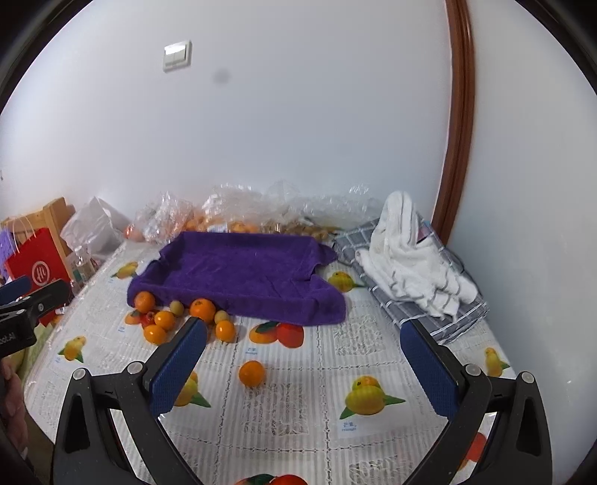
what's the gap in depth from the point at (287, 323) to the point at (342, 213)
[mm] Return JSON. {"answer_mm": 170}
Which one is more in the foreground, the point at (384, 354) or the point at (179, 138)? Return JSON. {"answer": "point at (384, 354)"}
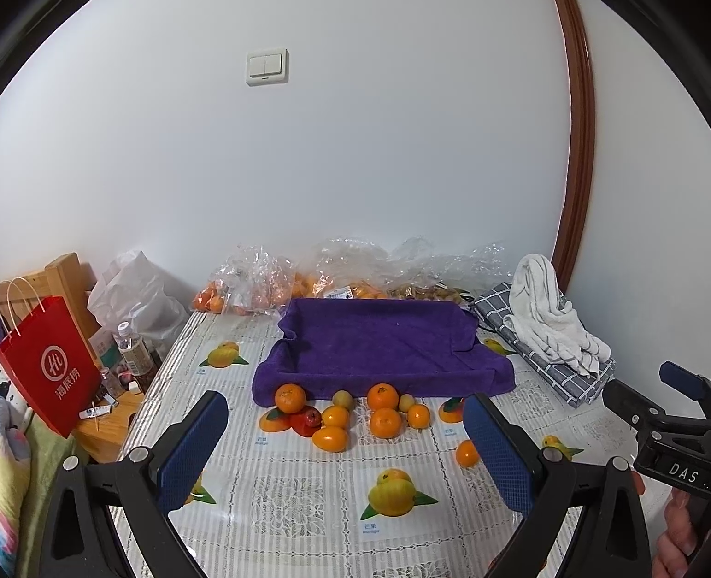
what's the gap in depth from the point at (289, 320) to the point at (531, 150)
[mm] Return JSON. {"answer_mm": 86}
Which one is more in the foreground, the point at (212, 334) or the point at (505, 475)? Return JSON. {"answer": "point at (505, 475)"}
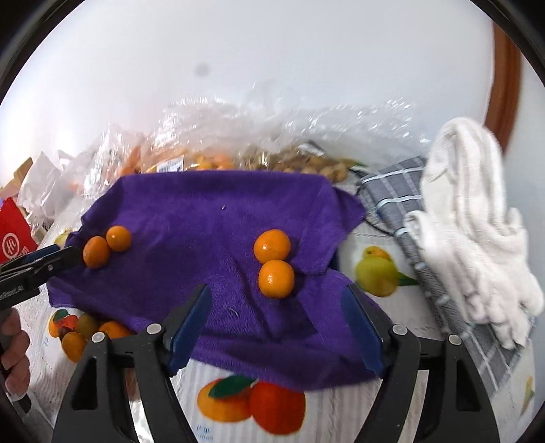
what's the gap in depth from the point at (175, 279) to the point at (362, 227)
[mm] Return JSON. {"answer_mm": 54}
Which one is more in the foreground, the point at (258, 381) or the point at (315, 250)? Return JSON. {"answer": "point at (258, 381)"}
